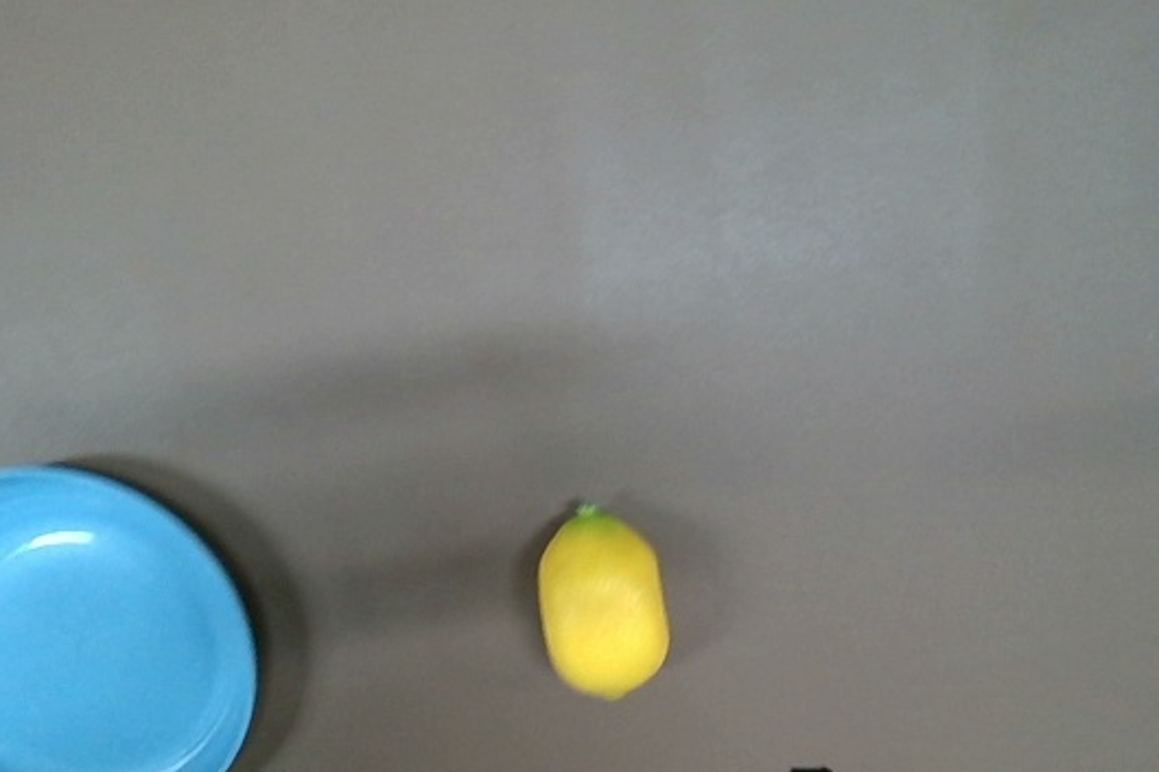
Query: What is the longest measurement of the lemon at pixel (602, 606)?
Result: Approximately 93 mm
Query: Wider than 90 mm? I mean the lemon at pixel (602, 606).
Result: Nope
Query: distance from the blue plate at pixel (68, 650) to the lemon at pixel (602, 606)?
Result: Approximately 285 mm
